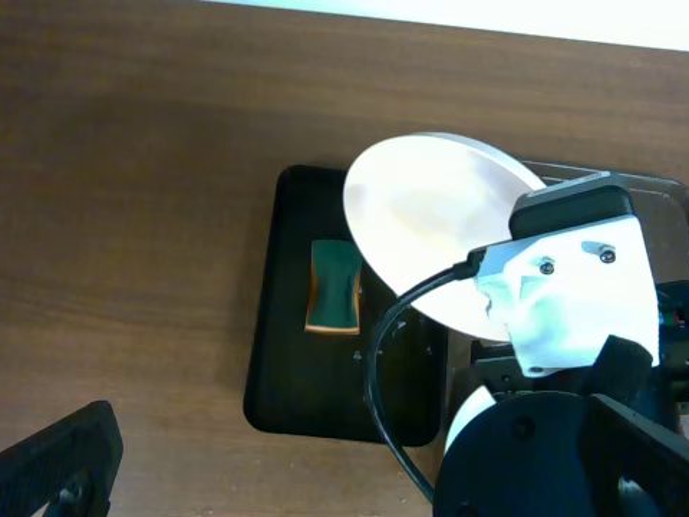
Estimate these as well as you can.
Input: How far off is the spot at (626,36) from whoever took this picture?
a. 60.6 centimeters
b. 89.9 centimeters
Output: a.
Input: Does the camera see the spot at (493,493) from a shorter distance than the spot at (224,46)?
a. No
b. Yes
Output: b.
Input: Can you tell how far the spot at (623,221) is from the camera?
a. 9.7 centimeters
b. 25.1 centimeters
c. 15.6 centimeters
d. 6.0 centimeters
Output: c.
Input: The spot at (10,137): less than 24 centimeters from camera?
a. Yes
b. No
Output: b.
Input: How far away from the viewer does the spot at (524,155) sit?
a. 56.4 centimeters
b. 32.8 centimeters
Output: a.
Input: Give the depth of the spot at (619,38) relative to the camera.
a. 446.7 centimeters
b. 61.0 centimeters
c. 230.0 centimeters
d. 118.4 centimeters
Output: b.
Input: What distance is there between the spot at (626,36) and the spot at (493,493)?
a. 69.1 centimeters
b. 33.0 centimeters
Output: a.
